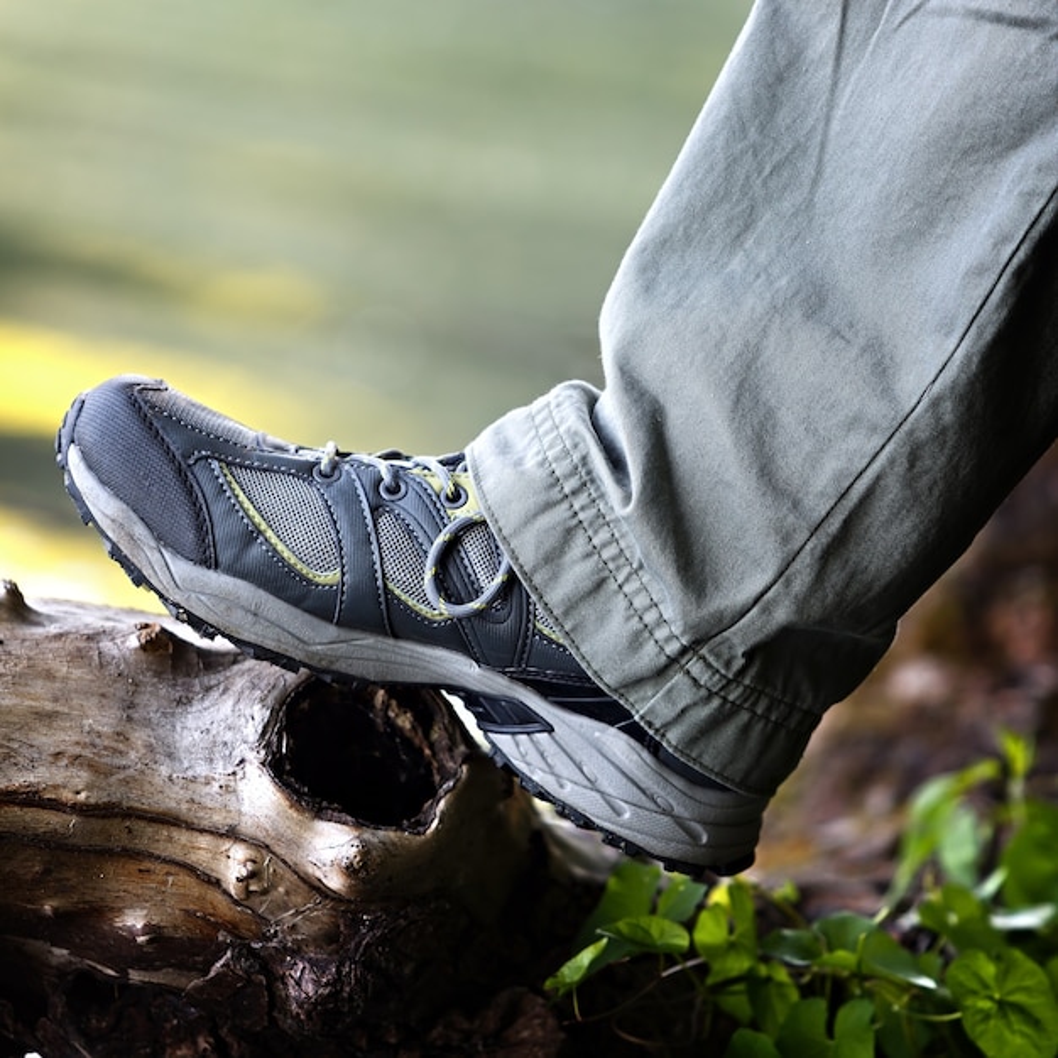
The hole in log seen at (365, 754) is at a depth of 83.8 cm.
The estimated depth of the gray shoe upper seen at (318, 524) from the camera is 80.8 cm.
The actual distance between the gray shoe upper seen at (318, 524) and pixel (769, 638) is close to 17.3 cm.
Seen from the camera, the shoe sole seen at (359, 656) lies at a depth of 80.7 cm.
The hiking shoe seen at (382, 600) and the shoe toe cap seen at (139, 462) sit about 10.3 cm from each other.
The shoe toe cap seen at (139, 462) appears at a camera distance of 80.9 cm.
